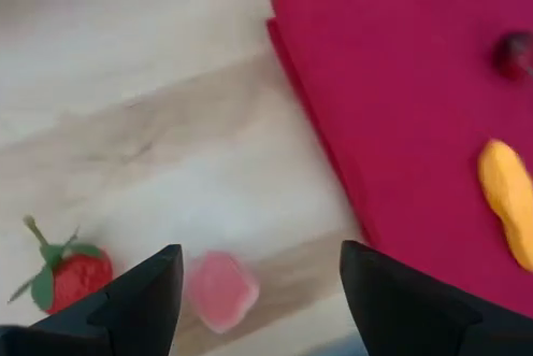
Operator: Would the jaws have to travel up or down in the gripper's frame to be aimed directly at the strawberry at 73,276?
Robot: Down
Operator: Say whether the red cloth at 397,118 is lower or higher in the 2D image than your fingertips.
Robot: Higher
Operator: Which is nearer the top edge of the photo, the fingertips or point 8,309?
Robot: The fingertips
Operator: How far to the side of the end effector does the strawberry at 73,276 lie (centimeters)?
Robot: Left: 7 cm
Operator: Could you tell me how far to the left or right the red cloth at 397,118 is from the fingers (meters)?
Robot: Right: 0.08 m
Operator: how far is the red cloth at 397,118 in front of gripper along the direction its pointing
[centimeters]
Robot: Roughly 9 cm
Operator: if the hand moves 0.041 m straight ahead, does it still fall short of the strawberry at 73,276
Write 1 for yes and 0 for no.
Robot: 0
